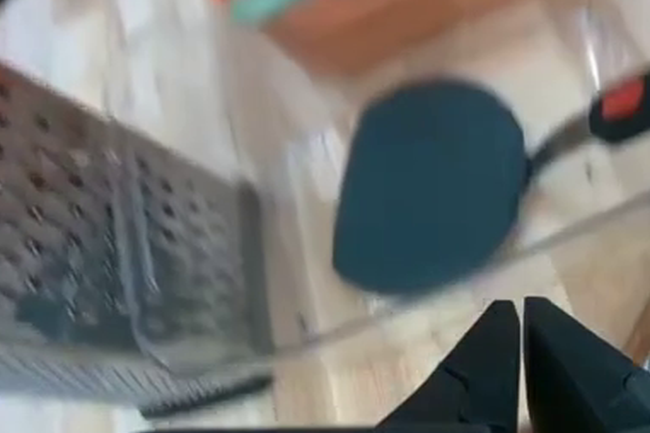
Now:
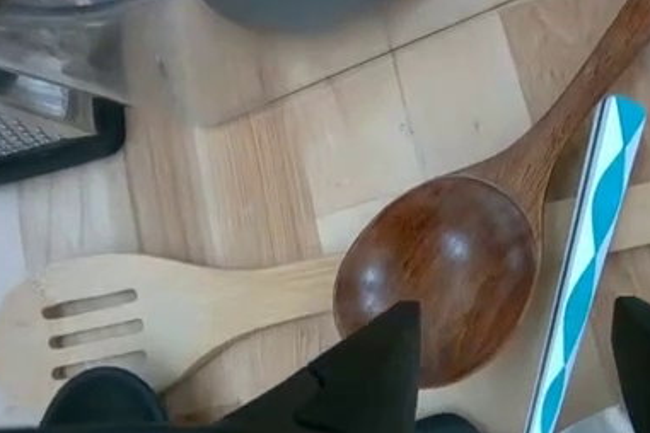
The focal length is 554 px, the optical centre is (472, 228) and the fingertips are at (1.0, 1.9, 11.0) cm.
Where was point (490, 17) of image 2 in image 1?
[555, 285]
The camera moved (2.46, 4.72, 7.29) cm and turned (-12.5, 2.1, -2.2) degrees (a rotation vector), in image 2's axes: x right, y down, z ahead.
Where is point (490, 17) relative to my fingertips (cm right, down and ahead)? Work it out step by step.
Same point in image 1: (555, 285)
Lens distortion: small
With the camera's turn undone = (555, 285) rotated by (12.5, -2.1, 2.2) degrees = (534, 166)
Parallax in y = 166 - 17 = 149 px
Pixels from centre = 166 - 228 = -62 px
Depth = (focal length × move down - pixels from centre × move ahead) / parallax = (554 × 4.72 - (-62) × 7.29) / 149 = (2614.88 - (-451.98)) / 149 = 3066.86 / 149 = 20.6 cm
Right of the camera = (x - centre x) × depth / focal length = (490 - 472) × 20.6 / 554 = 0.7 cm
Down from the camera = (y - centre y) × depth / focal length = (17 - 228) × 20.6 / 554 = -7.8 cm
Offset = (right, down, depth) - fingertips = (0.7, -7.8, 20.6) - (1.0, 1.9, 11.0) = (-0.3, -9.7, 9.6) cm
Is that point where the fingertips would close? no
